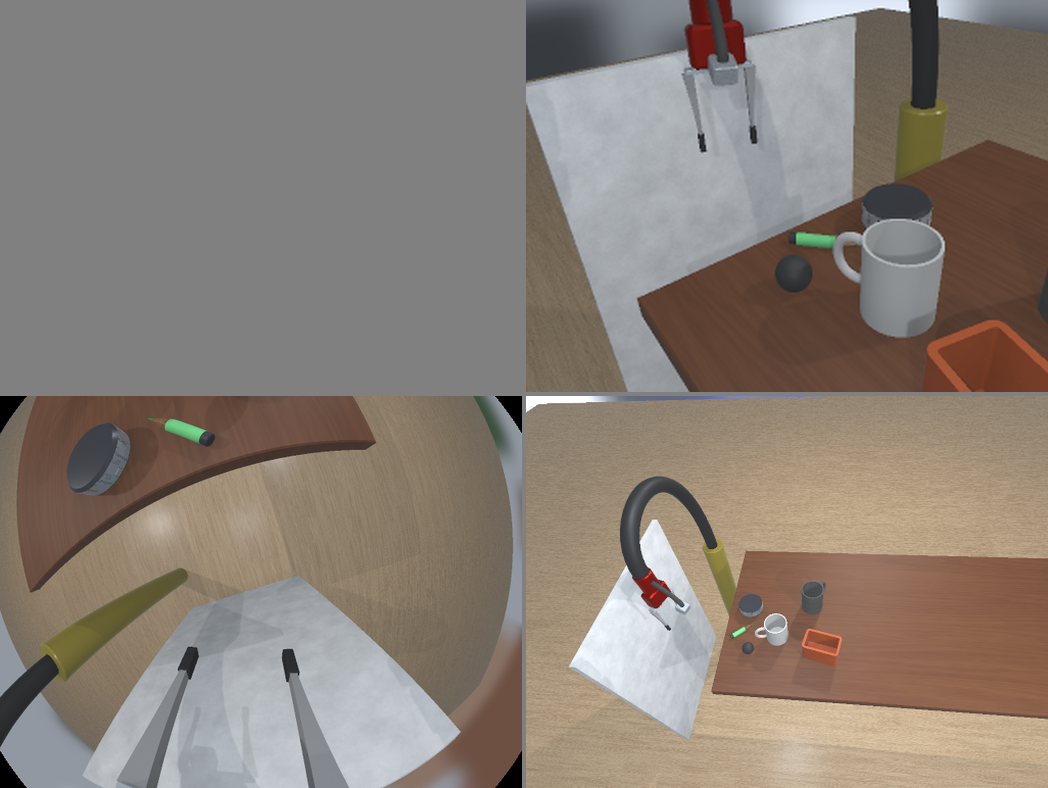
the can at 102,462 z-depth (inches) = 4.2
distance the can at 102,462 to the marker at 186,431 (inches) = 3.5
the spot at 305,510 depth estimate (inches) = 36.7
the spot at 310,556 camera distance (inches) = 39.5
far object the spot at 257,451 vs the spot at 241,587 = spot at 241,587
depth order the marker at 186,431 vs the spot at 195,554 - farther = spot at 195,554
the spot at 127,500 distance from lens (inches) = 6.0
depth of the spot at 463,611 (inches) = 47.9
